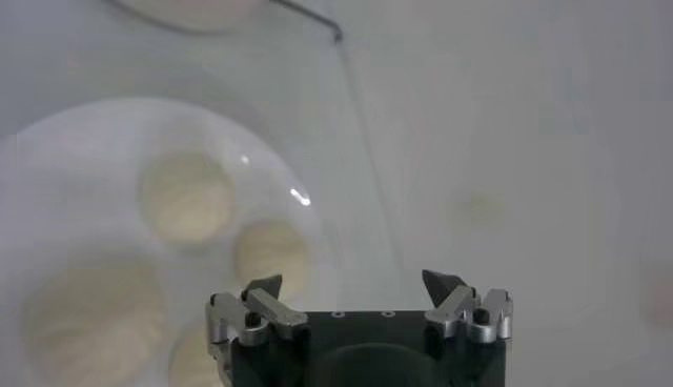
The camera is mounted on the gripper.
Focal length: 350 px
### Tell me which of the spot at pixel (465,332) and the spot at pixel (400,265) is more distant from the lens. Answer in a sentence.
Of the spot at pixel (465,332) and the spot at pixel (400,265), the more distant from the viewpoint is the spot at pixel (400,265).

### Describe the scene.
A white plate holding several round, cream-colored items that look like buns sits on a pale surface. A black and silver gripper reaches in from the bottom edge, and the image is hazy. Part of a pale object and a thin dark rod show at the top.

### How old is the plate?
The photo can't show how old the plate is.

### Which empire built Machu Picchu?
The Inca Empire built Machu Picchu.

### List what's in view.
Round cream-colored buns, a white plate, a pale surface, a gripper, a thin dark rod

### What distance separates the point seen at (64,147) from the camera (centimetres)? Roughly is fine. Answer in a sentence.
The z-distance from the camera to the point seen at (64,147) is 24 cm.

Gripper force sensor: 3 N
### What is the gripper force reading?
The gripper force sensor reads 3 N.

### Guess how far the spot at pixel (469,58) is from the lens. Measure in centimetres. Roughly is fine. Answer in a sentence.
The depth at the spot at pixel (469,58) is 49 cm.

